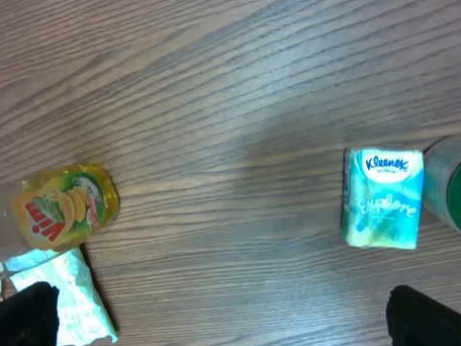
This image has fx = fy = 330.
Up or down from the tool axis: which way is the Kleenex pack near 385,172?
Down.
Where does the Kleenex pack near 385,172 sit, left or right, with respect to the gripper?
Right.
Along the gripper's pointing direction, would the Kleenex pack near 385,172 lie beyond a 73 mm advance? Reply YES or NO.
YES.
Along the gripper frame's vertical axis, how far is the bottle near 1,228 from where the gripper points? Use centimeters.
3.2 cm down.
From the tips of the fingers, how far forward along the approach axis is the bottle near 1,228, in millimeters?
Around 87 mm.
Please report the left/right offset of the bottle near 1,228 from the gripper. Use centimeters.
13.3 cm to the left.
